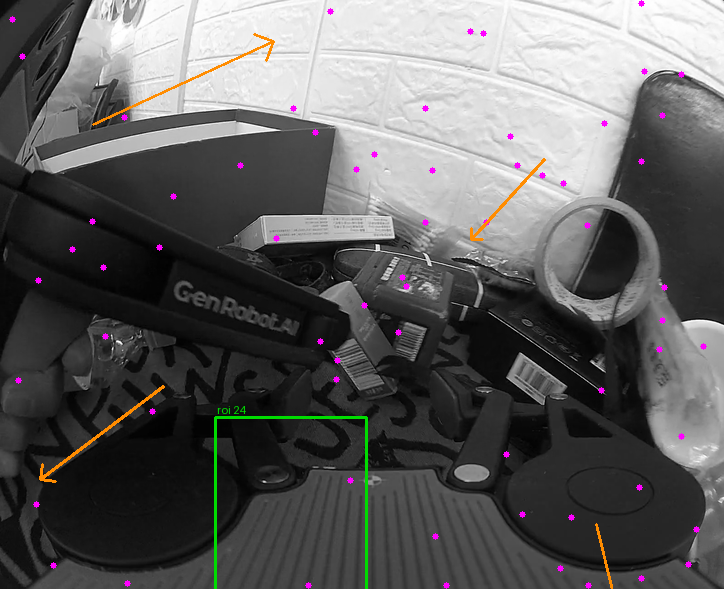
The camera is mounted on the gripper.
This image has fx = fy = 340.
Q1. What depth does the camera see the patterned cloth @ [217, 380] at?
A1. About 0.173 meters.

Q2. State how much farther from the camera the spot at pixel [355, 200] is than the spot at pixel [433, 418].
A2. About 0.179 meters.

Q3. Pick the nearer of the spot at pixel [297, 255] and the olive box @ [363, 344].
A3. The olive box @ [363, 344].

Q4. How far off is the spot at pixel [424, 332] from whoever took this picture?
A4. About 0.183 meters.

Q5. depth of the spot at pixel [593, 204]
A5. About 0.173 meters.

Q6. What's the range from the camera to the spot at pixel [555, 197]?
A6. About 0.237 meters.

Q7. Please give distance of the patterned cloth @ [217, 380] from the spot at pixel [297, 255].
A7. About 0.111 meters.

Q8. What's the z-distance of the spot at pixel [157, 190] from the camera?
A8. About 0.202 meters.

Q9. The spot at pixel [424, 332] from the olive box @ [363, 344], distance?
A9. About 0.035 meters.

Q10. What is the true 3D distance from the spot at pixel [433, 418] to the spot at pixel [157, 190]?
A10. About 0.233 meters.

